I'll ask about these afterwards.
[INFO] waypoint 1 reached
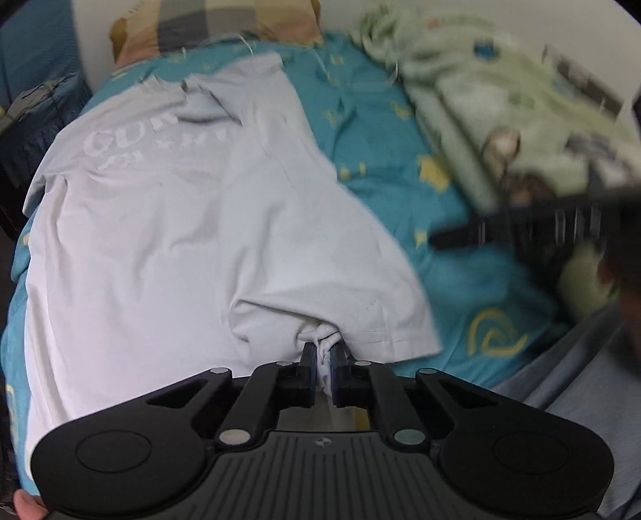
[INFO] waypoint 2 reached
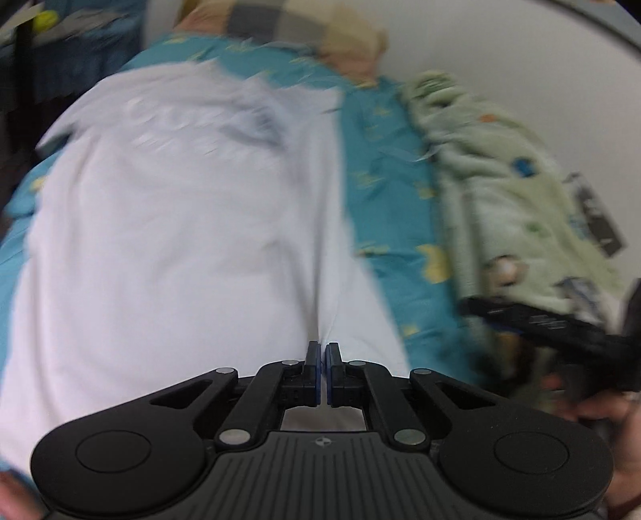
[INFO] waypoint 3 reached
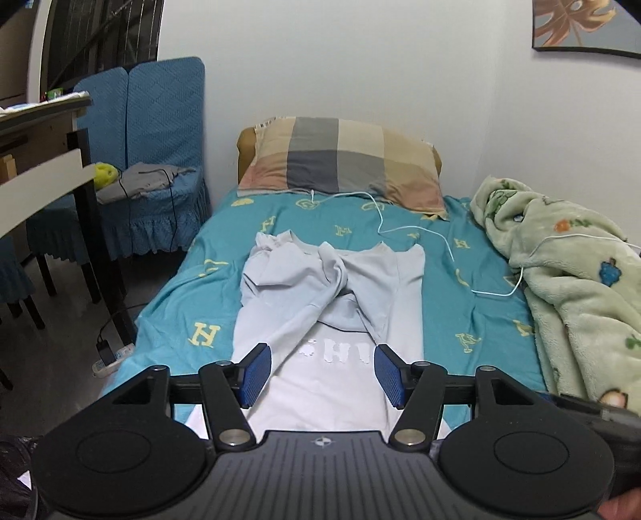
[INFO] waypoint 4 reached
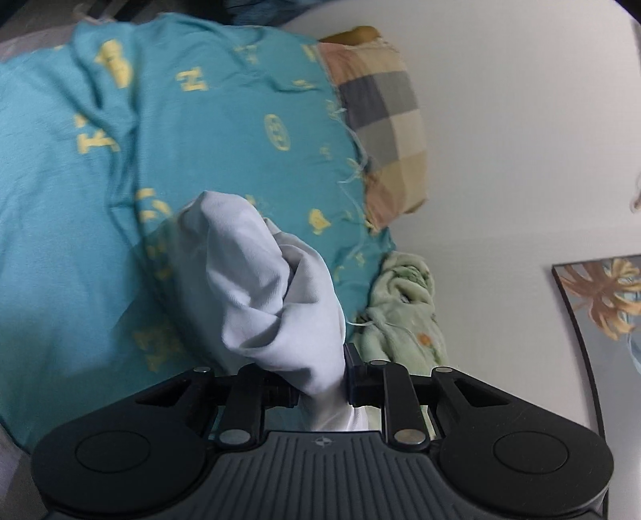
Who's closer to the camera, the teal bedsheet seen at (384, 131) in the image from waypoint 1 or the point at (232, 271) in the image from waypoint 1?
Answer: The point at (232, 271) in the image from waypoint 1
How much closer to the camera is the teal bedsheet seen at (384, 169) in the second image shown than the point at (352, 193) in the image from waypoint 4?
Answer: 31.7 cm
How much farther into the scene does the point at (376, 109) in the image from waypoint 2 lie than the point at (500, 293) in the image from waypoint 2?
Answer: 39.7 cm
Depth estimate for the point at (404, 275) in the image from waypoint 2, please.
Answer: 35.9 cm
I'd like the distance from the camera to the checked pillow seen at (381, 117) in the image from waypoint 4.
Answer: 90.1 cm
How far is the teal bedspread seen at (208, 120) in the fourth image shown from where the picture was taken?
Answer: 31.6 cm
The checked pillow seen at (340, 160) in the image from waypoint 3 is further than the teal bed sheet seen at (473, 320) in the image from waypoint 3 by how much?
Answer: 48.9 cm
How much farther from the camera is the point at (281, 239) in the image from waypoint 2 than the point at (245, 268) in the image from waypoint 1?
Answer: 7.0 cm
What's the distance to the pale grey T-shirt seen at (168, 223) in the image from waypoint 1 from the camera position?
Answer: 25.3 cm
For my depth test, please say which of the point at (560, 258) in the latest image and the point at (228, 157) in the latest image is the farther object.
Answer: The point at (560, 258) in the latest image
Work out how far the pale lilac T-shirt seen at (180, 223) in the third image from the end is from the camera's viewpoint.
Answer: 25.9 cm
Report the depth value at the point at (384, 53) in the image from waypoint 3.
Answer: 97.6 cm
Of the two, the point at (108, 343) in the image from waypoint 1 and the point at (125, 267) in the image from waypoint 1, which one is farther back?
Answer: The point at (125, 267) in the image from waypoint 1
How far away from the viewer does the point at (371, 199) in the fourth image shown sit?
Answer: 101.3 cm
